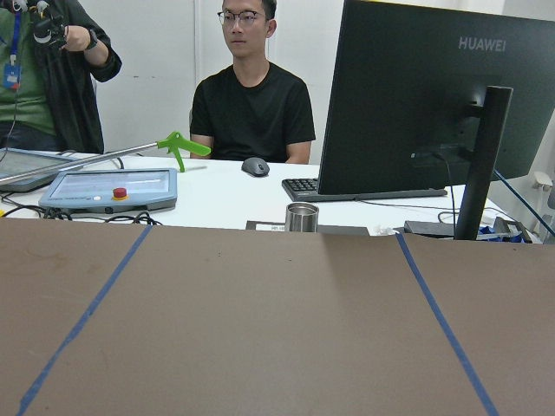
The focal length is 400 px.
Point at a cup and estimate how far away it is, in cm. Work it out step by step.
Pixel: (301, 214)
Edges: (286, 216), (316, 218)
Size in pixels = √((316 − 286)² + (218 − 216)²) = 30 px
Actual size ≈ 5.1 cm
Distance from the camera = focal length × actual size ÷ size in pixels = 400 × 5.1 ÷ 30 = 68.0 cm
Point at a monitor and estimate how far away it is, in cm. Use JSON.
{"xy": [417, 67], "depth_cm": 65.3}
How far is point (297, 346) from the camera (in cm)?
41.0
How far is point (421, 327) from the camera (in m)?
0.448
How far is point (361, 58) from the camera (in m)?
0.613
